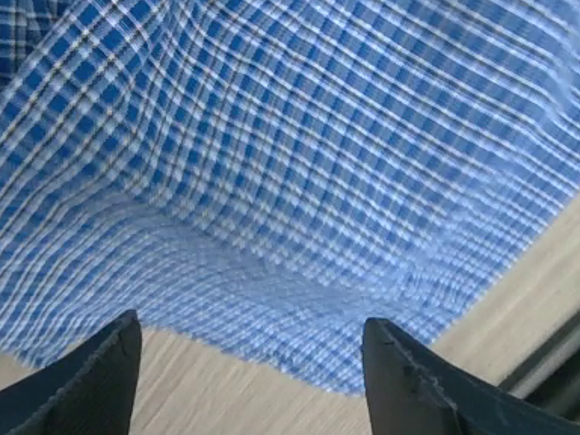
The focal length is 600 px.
[INFO] the blue cloth at pixel <263, 118> lateral offset relative to the gripper: right: 0.2 cm
[INFO] the blue cloth at pixel <263, 118> approach-axis distance ahead of gripper: 6.5 cm
